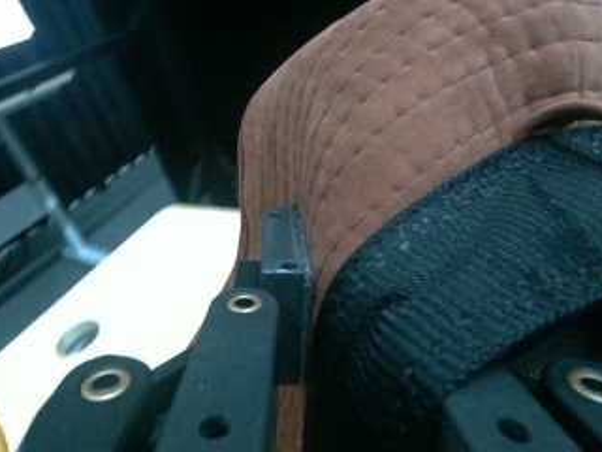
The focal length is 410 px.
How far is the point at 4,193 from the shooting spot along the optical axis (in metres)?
1.52

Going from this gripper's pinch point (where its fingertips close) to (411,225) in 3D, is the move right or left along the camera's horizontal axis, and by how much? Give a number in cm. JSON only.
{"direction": "right", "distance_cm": 1.9}

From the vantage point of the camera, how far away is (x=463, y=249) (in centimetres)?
7.0

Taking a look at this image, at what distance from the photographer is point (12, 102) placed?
106.1 cm

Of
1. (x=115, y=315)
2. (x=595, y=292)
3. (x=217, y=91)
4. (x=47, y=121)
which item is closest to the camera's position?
(x=595, y=292)

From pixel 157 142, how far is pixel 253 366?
1.53 m

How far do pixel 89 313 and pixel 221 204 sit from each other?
4.027ft

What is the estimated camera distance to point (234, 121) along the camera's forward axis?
4.892 ft

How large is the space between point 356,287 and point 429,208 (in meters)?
0.02

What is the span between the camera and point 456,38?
0.09 m

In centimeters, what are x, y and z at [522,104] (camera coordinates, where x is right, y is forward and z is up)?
(4.2, 8.0, 2.3)

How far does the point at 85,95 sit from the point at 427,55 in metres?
2.55

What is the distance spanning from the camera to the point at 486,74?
83 mm

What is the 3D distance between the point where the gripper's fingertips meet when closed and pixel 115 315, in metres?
0.41

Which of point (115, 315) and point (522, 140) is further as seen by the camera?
point (115, 315)

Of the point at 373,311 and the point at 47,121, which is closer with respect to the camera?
the point at 373,311

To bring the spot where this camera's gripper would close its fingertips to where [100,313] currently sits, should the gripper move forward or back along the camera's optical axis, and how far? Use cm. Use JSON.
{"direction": "forward", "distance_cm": 34.4}

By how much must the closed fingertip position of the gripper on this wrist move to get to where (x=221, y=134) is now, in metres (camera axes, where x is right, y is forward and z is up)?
(-0.302, 1.399, 0.350)

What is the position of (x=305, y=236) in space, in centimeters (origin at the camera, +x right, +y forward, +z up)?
(0.1, 9.9, -0.2)

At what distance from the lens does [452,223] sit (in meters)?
0.07

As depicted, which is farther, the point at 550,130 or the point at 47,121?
the point at 47,121

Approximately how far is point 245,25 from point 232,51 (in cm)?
9.8

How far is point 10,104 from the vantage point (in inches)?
41.75

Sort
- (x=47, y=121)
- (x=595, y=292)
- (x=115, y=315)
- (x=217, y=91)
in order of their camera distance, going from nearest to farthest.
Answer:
1. (x=595, y=292)
2. (x=115, y=315)
3. (x=217, y=91)
4. (x=47, y=121)

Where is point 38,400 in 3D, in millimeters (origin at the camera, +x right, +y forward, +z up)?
(-252, 371, -168)

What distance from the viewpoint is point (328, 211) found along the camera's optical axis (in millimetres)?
93
